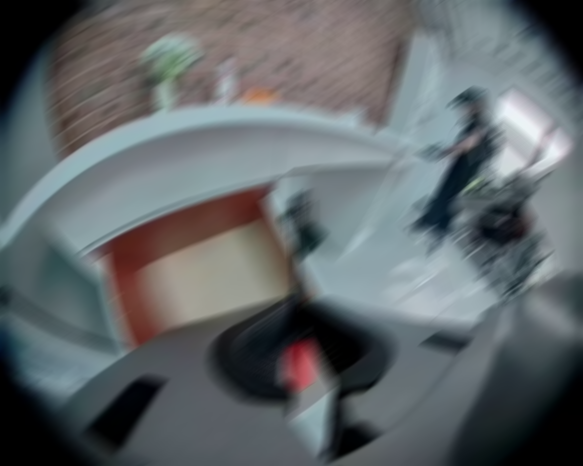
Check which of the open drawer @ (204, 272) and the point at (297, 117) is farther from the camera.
the open drawer @ (204, 272)
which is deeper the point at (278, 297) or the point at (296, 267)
the point at (278, 297)
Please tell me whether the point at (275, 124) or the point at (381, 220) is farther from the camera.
the point at (381, 220)
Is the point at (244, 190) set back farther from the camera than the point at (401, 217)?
no
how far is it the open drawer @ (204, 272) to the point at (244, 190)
17.0 centimeters
